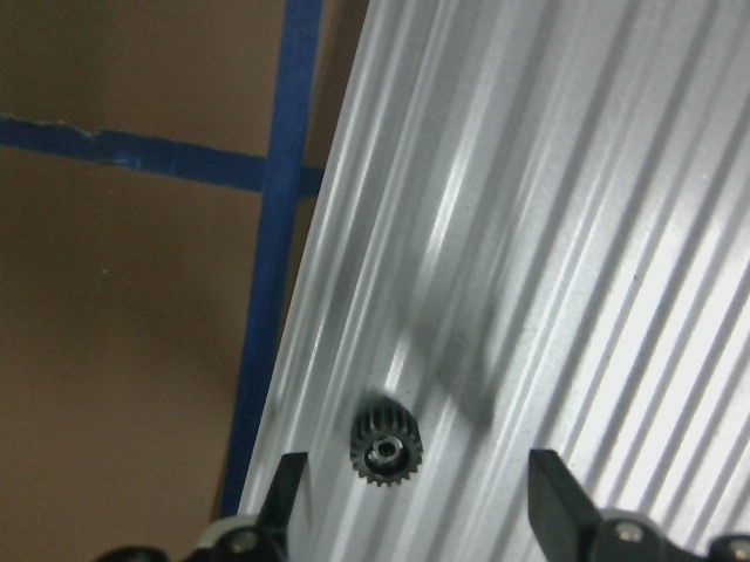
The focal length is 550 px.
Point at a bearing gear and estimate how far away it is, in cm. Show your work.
Position in the image: (387, 444)
Edges: (386, 398), (386, 485)
Span in the image = 485 - 398 = 87 px
True span ~ 2.5 cm
Depth = focal length * true span / span in the image = 550 * 2.5 / 87 = 15.8 cm
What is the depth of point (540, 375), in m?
0.167
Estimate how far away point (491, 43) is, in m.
0.146
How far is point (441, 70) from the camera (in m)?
0.148
